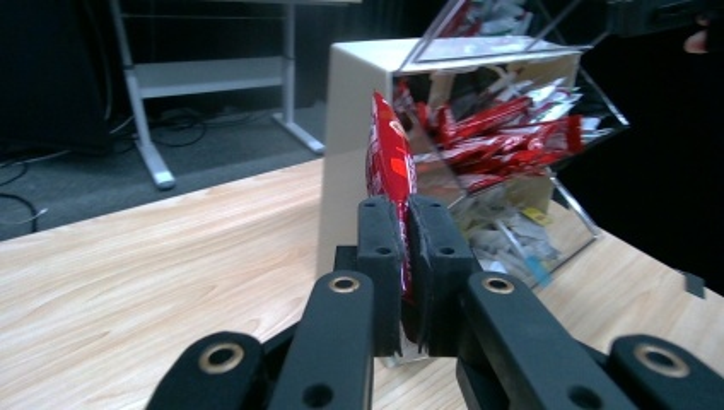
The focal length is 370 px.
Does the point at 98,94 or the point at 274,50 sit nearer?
the point at 98,94

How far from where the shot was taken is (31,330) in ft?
1.06

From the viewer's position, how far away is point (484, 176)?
0.23 meters

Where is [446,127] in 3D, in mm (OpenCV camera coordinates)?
(53, -49, 233)

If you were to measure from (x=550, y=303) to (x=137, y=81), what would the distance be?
1.74 m

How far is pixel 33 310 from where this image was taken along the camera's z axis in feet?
1.10

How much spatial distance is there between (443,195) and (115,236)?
386 mm

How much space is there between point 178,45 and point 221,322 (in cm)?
184.6

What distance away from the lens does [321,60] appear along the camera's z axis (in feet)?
7.51

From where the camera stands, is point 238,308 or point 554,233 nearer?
point 238,308

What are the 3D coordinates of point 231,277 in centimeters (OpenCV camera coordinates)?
(-14.2, 7.8, 40.0)

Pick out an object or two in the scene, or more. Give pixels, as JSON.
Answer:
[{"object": "red sachet", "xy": [390, 163]}]

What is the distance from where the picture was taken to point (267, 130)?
6.745ft

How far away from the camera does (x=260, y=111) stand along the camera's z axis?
224.6 cm

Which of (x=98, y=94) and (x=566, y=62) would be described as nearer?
(x=566, y=62)

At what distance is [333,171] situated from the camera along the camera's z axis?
0.31 m

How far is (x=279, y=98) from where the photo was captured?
2323 millimetres

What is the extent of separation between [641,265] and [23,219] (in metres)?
1.74
